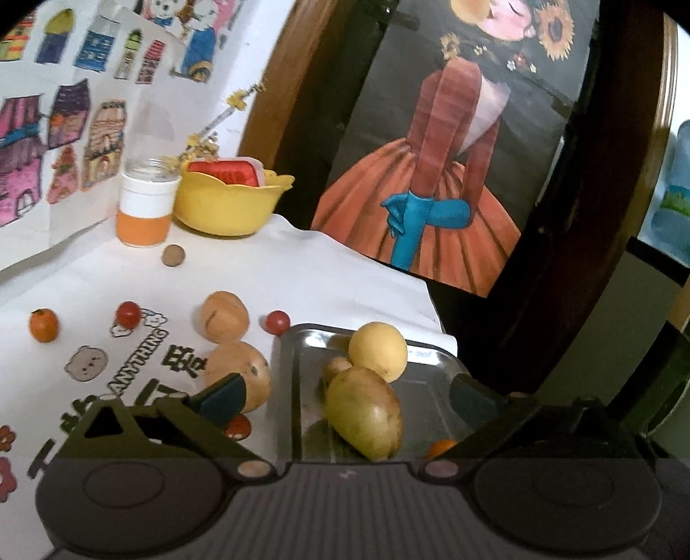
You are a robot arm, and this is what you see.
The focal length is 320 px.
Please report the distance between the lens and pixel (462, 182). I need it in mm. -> 797 millimetres
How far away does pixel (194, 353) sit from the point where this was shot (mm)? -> 247 millimetres
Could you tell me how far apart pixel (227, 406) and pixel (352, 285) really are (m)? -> 0.370 metres
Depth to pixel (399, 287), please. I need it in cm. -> 54.0 centimetres
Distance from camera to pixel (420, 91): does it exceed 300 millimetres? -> Yes
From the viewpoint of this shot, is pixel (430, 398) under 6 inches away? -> No
